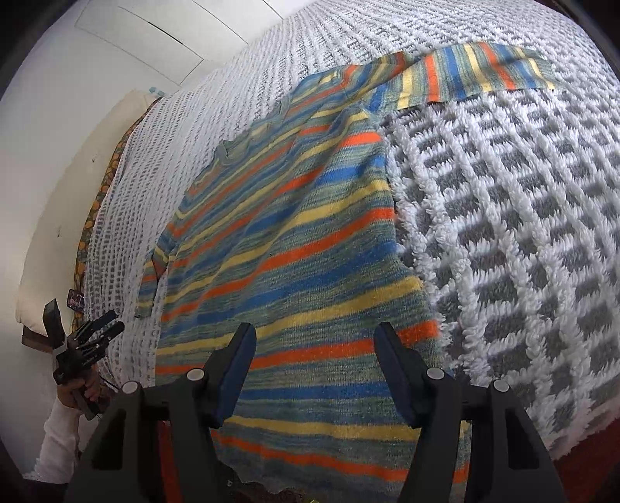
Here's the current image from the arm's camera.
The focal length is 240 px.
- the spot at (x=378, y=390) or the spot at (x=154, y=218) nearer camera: The spot at (x=378, y=390).
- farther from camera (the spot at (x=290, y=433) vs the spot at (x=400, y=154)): The spot at (x=400, y=154).
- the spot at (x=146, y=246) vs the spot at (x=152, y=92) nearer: The spot at (x=146, y=246).
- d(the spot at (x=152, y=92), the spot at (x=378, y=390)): 231.5 centimetres.
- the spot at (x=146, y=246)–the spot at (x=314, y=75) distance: 55.7 centimetres.
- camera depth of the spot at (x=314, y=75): 30.7 centimetres.
